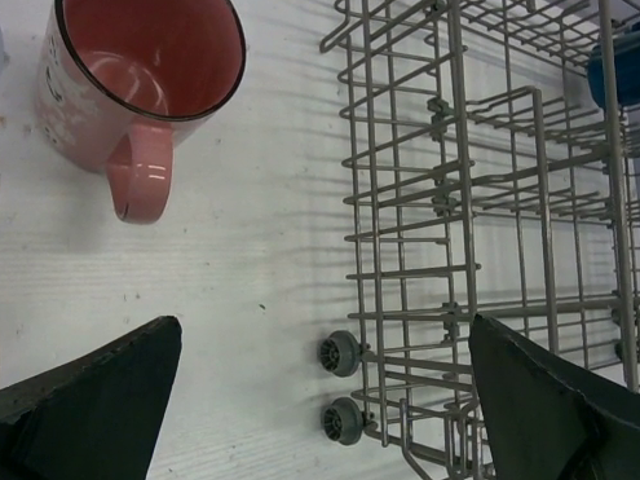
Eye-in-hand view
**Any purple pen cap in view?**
no

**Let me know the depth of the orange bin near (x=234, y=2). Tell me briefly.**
I can't find the orange bin in this picture.

**For the log: distance between the point at (x=418, y=249) and the point at (x=34, y=364)? Tell me briefly.**
Roughly 31.7 cm in a straight line.

**Do you have the rack in sight?**
yes

